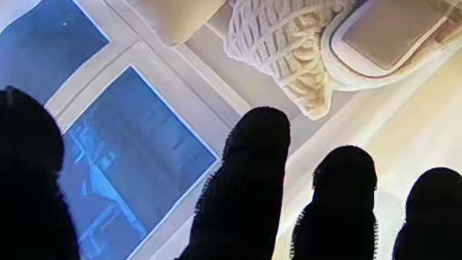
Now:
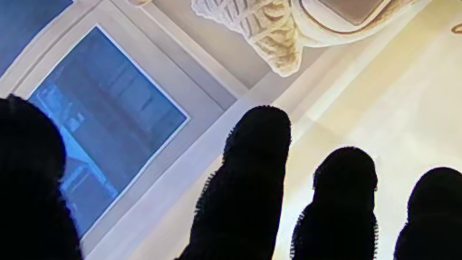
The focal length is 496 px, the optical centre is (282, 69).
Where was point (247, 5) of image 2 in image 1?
[278, 48]
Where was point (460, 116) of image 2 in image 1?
out of view
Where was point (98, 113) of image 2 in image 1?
[129, 152]
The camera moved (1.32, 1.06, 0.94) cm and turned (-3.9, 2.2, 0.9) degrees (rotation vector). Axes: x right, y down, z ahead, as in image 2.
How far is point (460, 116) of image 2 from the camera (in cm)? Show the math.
In image 1: out of view, so can't triangulate
Depth: about 52.5 cm
